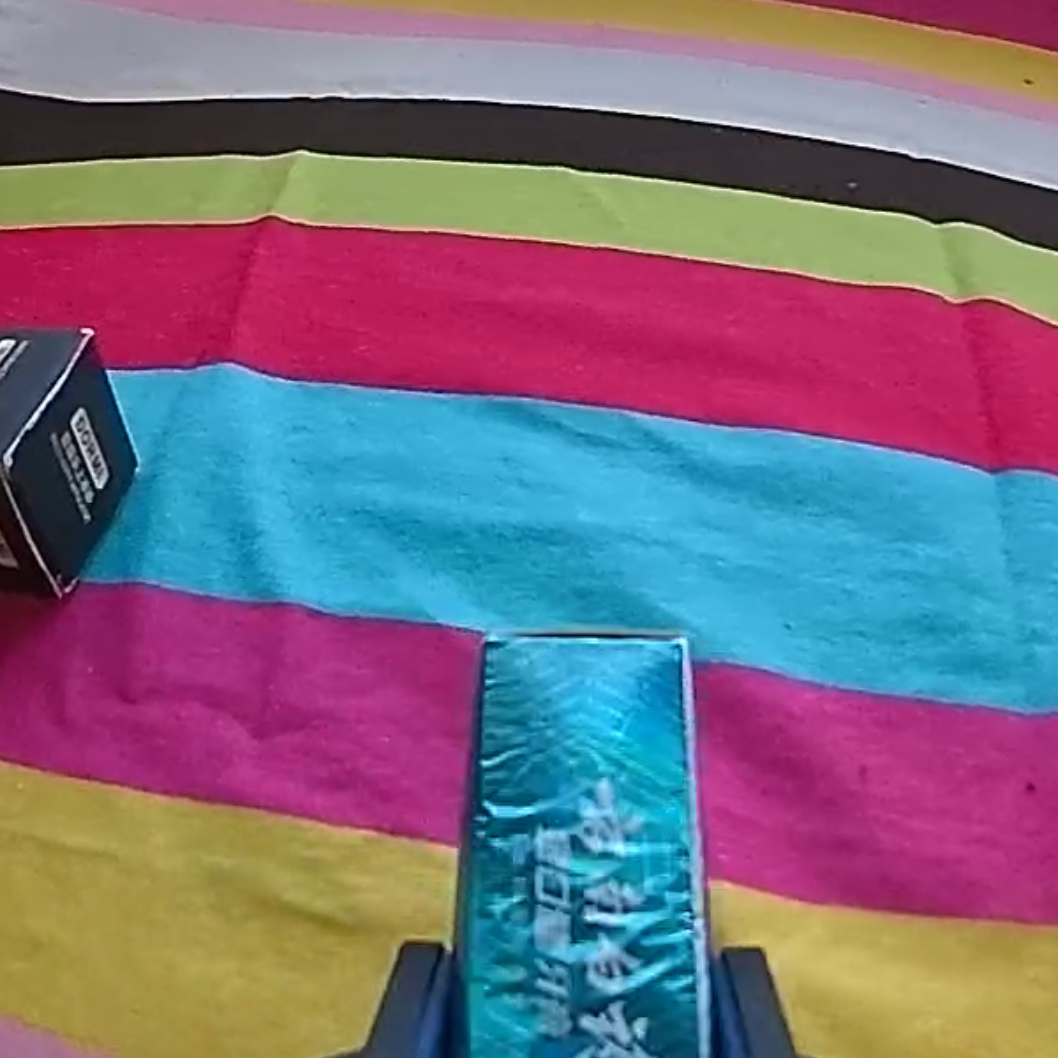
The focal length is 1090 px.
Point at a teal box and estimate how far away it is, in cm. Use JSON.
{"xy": [584, 917], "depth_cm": 10.9}
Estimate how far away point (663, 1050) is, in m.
0.103
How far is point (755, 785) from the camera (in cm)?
18.0
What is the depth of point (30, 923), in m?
0.161
